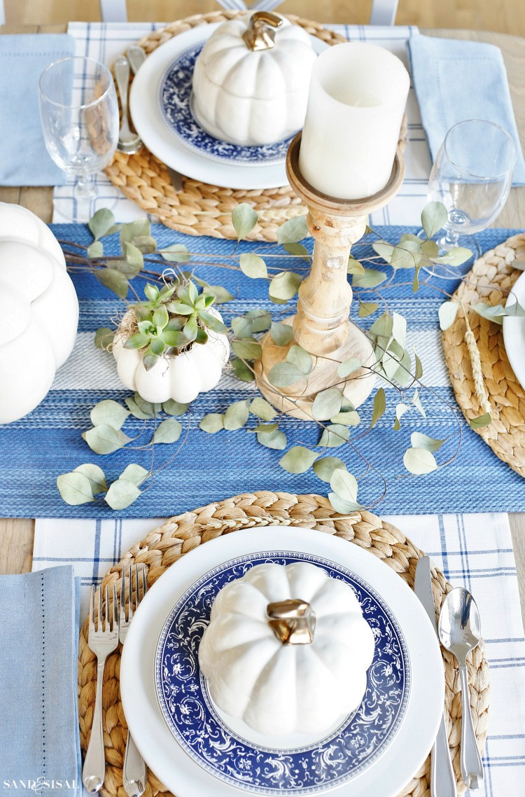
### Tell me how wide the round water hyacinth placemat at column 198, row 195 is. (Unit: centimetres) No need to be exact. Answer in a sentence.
Side to side, the width of the round water hyacinth placemat at column 198, row 195 is about 31 centimeters.

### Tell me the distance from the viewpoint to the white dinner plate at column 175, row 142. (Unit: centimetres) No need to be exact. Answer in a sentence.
The z-distance from the camera to the white dinner plate at column 175, row 142 is 128 centimeters.

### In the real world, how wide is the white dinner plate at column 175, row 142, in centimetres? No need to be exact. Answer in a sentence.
The real-world width of the white dinner plate at column 175, row 142 is close to 22 centimeters.

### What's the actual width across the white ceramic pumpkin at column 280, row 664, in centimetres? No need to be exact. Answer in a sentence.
The real-world width of the white ceramic pumpkin at column 280, row 664 is close to 14 centimeters.

